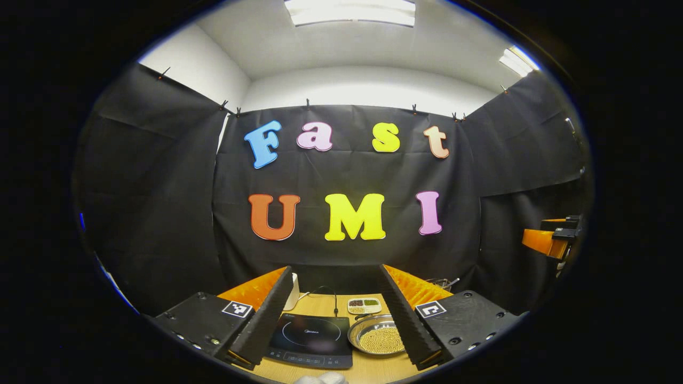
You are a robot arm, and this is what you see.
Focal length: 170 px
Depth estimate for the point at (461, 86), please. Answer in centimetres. Close to 122.1 cm.
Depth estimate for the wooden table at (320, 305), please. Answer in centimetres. Close to 64.5 cm.
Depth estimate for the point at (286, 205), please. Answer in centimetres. Close to 93.2 cm.
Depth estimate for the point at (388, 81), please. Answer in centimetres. Close to 139.3 cm.
